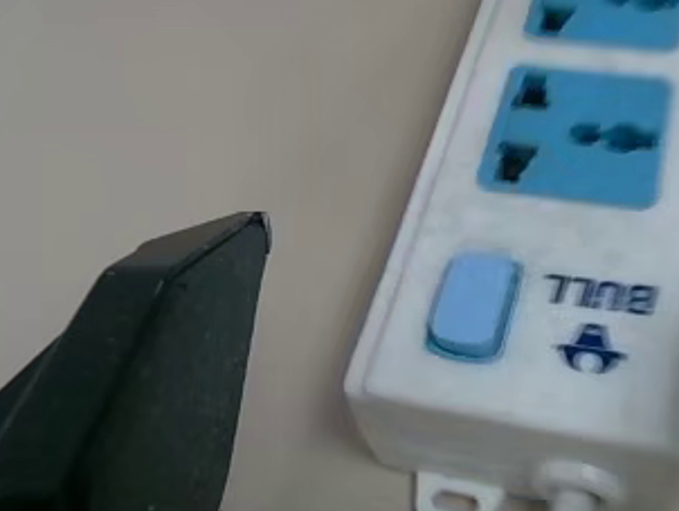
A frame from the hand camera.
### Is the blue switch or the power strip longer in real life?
power strip

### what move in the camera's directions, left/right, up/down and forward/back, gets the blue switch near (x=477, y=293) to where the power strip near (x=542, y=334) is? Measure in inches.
right: 0.4 / down: 0.2 / back: 0.1

